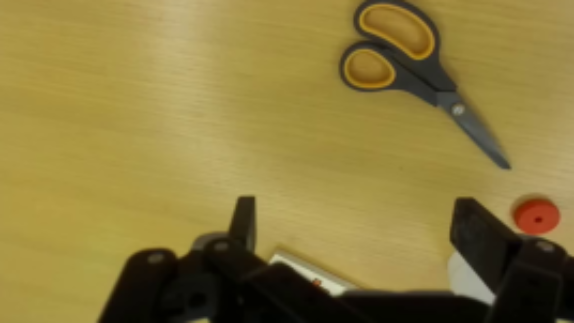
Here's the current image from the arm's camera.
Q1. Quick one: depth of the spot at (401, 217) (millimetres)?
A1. 384

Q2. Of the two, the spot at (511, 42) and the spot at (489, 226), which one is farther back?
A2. spot at (511, 42)

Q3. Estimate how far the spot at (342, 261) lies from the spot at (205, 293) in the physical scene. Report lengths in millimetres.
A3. 335

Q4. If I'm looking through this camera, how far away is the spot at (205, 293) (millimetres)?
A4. 114

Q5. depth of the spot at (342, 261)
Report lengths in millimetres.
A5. 427

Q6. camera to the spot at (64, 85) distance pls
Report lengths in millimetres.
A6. 371

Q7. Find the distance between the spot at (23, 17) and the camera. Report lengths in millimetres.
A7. 342

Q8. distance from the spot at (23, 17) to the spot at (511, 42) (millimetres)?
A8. 425

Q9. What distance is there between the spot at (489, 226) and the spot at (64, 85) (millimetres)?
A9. 395

